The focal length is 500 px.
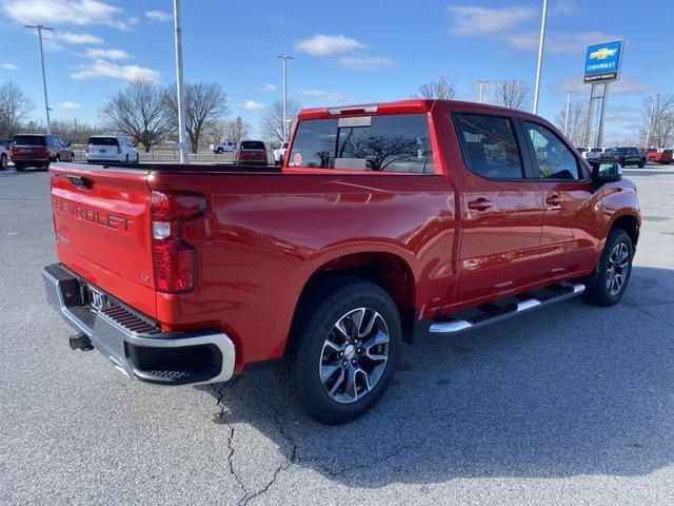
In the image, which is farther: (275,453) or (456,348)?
(456,348)

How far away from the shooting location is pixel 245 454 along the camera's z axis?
2748mm

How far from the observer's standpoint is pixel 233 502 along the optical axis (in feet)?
7.82

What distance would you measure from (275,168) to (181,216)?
2873 millimetres

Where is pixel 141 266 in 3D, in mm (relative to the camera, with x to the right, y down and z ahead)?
(-948, 64, 2414)

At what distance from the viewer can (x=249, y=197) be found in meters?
2.39

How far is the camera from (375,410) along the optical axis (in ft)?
10.6

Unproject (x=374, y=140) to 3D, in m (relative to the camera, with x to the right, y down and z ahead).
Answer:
(0.30, -0.91, 4.03)

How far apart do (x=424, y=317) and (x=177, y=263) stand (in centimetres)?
188

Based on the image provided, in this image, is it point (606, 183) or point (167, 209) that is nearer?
point (167, 209)

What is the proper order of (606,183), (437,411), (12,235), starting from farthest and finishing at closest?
1. (12,235)
2. (606,183)
3. (437,411)

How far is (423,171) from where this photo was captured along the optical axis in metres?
3.61

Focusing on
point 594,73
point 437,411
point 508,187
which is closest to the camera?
point 437,411

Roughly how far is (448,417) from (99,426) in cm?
212

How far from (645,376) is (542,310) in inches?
62.1

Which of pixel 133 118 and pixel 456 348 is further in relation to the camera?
pixel 133 118

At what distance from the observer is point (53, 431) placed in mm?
2893

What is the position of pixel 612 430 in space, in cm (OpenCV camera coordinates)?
(168, 108, 303)

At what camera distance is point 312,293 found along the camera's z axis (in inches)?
114

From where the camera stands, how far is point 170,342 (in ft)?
7.54

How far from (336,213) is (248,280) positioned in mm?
631

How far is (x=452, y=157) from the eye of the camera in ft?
11.4

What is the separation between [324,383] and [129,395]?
1.38m
